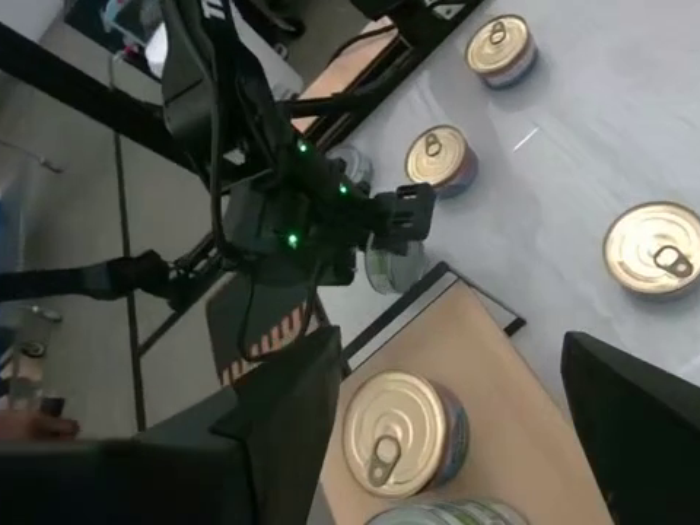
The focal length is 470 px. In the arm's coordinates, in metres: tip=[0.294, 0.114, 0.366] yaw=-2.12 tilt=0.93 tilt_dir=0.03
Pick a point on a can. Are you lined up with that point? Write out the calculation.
Can: pixel (658, 239)
Spot straight below the gripper: (695, 421)
Gap right in the picture ≈ 0.006 m (measured parallel to the ground, though from here the point appears left of the landing spot)
Gap up in the picture ≈ 0.149 m
Picture right, in the arm's axes = (cos(yaw), sin(yaw)) = (cos(-2.12), sin(-2.12)) = (-0.522, -0.853)
Picture up, in the arm's axes = (-sin(yaw), cos(yaw)) = (0.853, -0.522)
Move = gap right × picture right + gap up × picture up = 0.006 × (-0.522, -0.853) + 0.149 × (0.853, -0.522) = (0.124, -0.083) m
New position = tip + move = (0.294, 0.114) + (0.124, -0.083) = (0.418, 0.031) m
Distance to move = √(0.124² + (-0.083)²) = 0.149 m
Lined up (within 0.02 m)? 0.149 ≥ 0.02, so no
